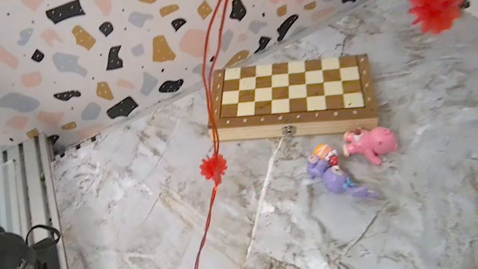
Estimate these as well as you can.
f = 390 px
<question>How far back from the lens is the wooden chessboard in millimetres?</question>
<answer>~576 mm.</answer>
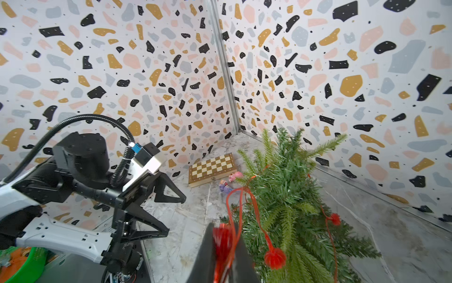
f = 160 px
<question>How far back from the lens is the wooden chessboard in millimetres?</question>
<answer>~788 mm.</answer>
